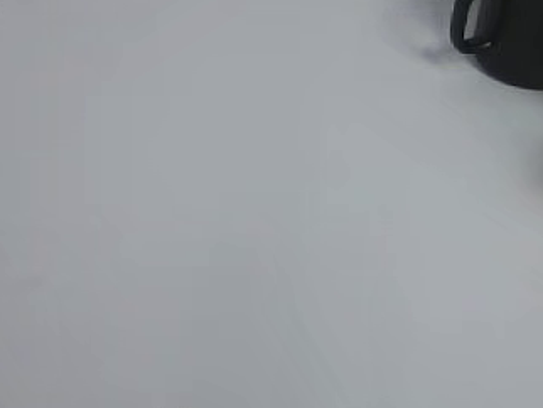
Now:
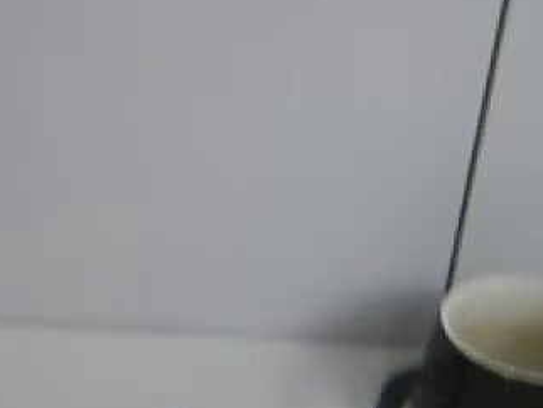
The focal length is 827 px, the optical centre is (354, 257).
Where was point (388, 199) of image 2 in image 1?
out of view
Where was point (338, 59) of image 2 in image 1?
out of view
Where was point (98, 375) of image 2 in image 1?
[263, 11]
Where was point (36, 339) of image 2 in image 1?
out of view
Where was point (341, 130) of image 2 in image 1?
out of view
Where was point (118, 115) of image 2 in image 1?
out of view
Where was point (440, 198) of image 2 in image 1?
out of view
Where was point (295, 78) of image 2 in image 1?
out of view
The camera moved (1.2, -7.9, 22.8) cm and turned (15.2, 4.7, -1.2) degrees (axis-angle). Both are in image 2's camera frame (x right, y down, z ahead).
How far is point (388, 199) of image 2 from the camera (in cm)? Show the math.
In image 1: out of view, so can't triangulate
Depth ≈ 43.4 cm
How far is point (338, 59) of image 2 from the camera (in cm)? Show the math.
In image 1: out of view, so can't triangulate
Depth ≈ 39.3 cm
